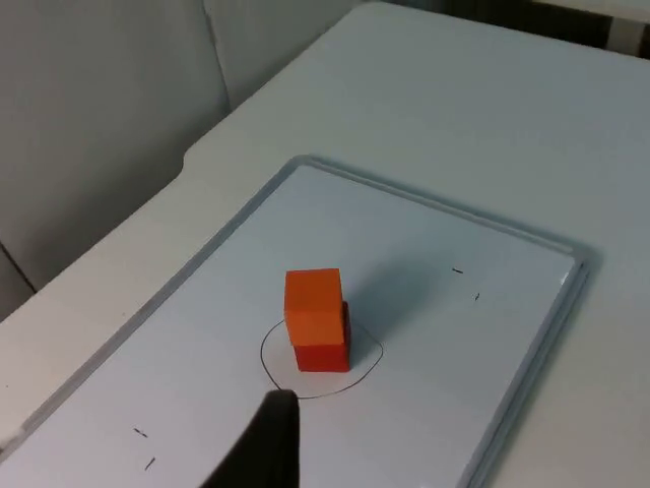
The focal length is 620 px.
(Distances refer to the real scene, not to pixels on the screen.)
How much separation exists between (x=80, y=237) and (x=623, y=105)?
0.74 metres

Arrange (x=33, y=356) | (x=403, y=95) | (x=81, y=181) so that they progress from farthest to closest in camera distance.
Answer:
(x=403, y=95) > (x=81, y=181) > (x=33, y=356)

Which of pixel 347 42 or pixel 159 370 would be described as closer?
pixel 159 370

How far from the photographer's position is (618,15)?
1.03 metres

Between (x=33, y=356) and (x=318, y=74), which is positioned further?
(x=318, y=74)

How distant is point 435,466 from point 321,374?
13.5cm

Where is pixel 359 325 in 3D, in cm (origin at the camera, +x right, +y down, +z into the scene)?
(3.2, 7.2, 63.7)

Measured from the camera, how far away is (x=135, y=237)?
2.547 ft

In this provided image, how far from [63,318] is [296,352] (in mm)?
291

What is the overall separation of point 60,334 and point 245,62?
0.50 meters

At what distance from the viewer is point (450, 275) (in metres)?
0.67

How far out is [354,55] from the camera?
1011mm

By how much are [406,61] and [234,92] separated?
0.898 feet

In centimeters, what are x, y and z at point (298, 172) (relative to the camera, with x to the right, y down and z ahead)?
(-3.9, -10.9, 81.8)

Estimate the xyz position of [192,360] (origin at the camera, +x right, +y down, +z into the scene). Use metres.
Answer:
(-0.136, 0.106, 0.629)

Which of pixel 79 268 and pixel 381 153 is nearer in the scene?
pixel 79 268

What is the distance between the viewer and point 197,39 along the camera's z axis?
34.11 inches

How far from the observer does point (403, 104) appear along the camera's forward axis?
90.3 centimetres

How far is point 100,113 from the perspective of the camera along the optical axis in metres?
0.78

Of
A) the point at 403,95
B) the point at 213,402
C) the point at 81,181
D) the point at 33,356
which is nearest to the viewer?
the point at 213,402

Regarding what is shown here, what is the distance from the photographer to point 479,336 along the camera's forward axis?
61.5 cm

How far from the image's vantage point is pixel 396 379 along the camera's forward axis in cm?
59.0

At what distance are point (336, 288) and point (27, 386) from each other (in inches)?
13.58
